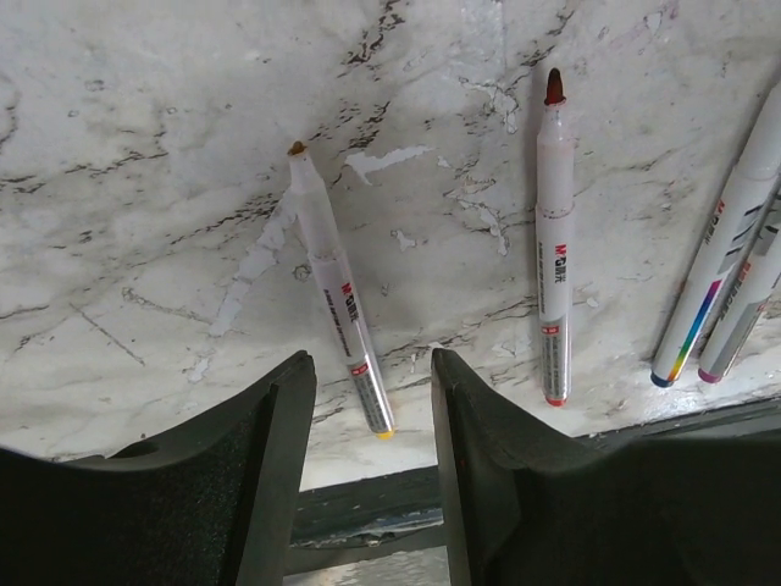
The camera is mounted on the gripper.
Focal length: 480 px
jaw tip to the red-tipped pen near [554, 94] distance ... 8.9 centimetres
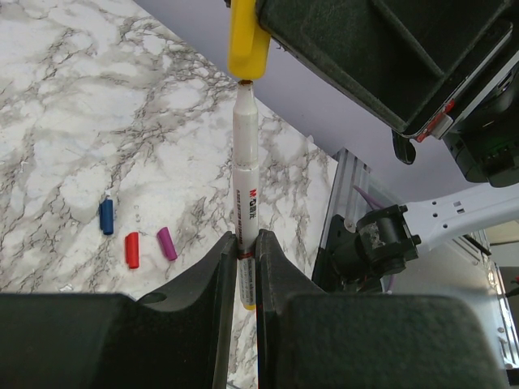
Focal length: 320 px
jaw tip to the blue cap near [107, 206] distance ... 27.7 centimetres
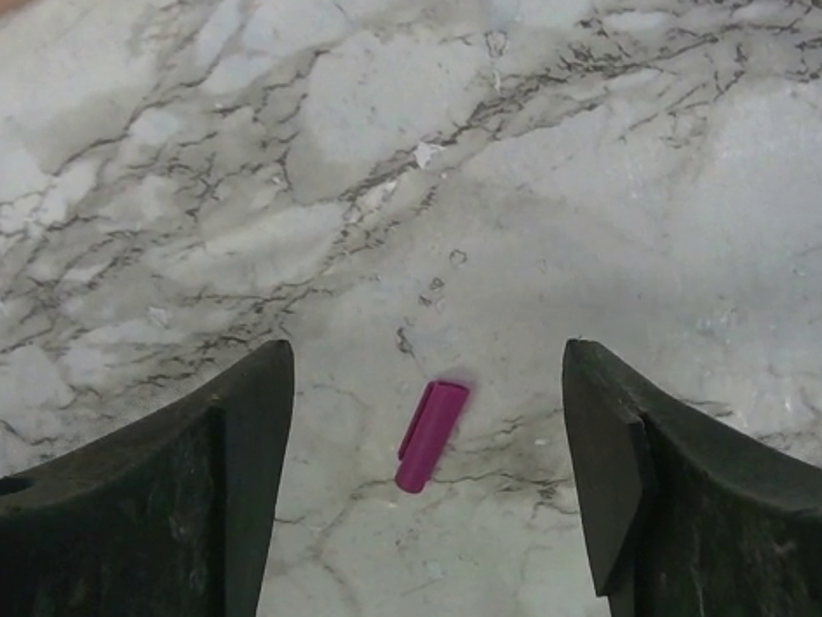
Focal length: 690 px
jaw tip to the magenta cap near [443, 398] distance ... 8.5 centimetres
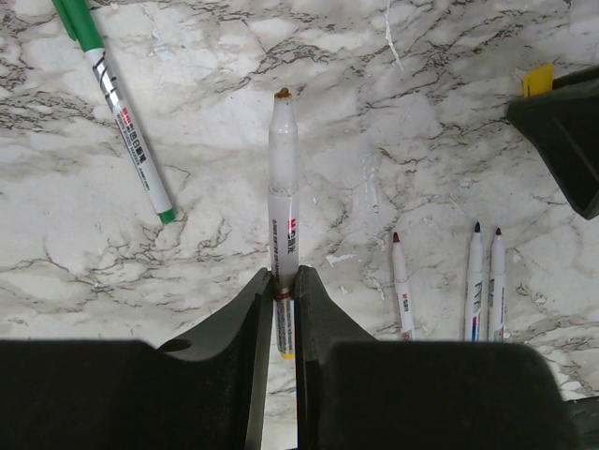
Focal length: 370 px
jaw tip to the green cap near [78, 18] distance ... 16.6 centimetres
